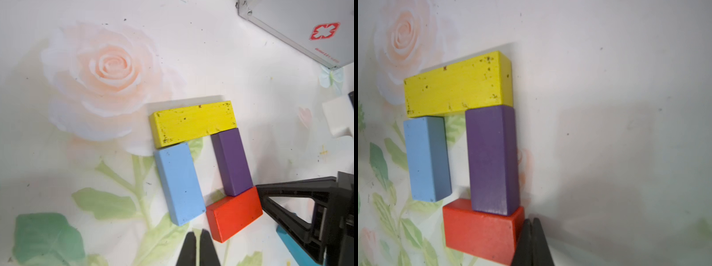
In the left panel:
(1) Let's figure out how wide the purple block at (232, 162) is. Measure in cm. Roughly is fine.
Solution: 3 centimetres
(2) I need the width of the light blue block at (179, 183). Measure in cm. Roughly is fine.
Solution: 3 centimetres
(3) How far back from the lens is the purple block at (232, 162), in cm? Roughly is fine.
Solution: 20 centimetres
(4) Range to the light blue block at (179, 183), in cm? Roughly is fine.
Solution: 17 centimetres
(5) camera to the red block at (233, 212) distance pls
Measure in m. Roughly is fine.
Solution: 0.19 metres
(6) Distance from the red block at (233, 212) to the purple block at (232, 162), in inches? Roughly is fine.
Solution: 2 inches
